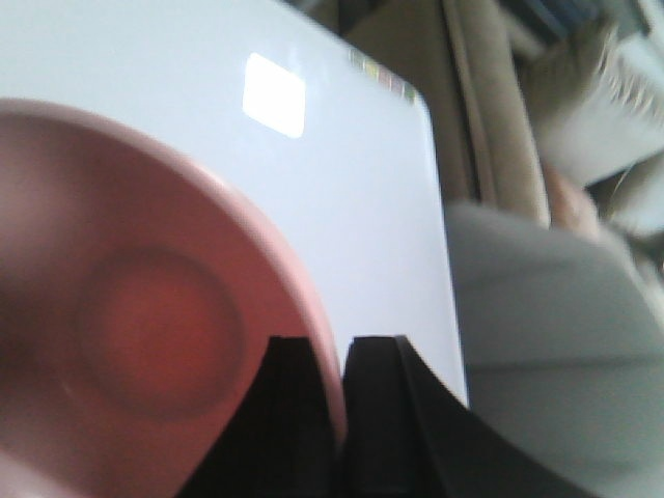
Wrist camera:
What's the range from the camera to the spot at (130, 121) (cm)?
42.9 cm

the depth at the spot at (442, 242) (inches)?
28.0 in

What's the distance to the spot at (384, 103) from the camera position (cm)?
73.0 cm

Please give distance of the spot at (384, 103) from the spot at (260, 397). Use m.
0.684 m

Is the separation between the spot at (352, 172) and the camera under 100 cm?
yes

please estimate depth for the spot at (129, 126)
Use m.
0.427 m

